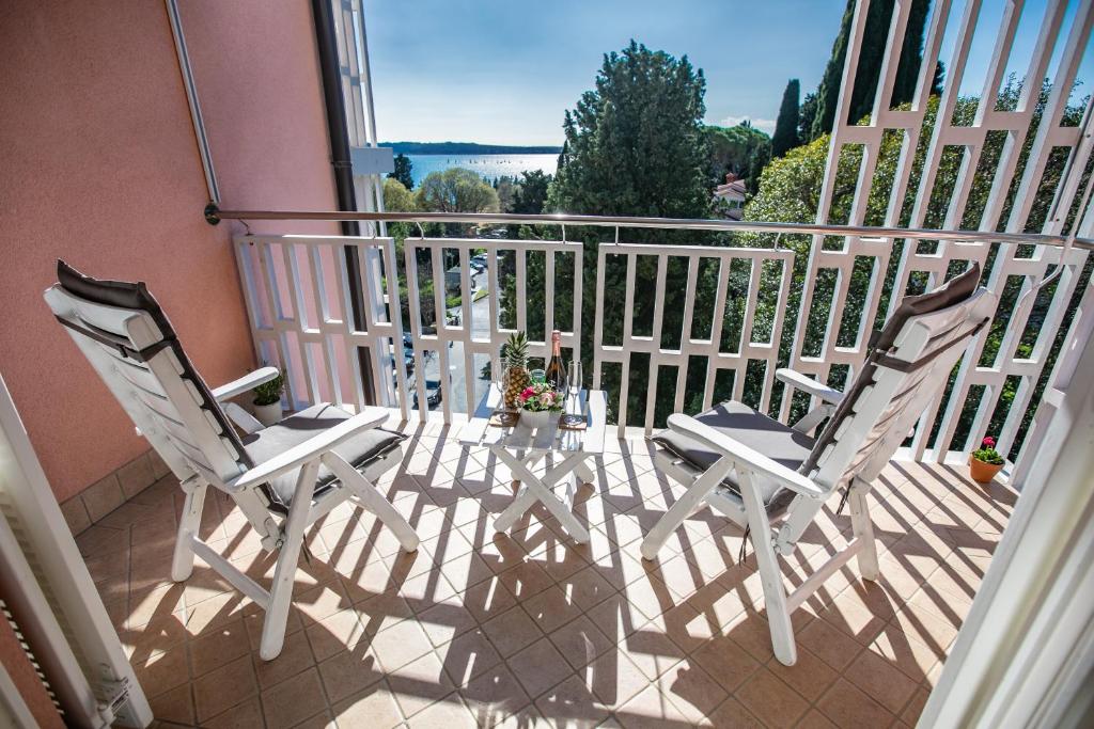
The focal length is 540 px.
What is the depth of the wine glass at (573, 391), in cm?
223.0
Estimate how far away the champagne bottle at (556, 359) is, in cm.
213.1
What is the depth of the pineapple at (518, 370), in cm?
209.2
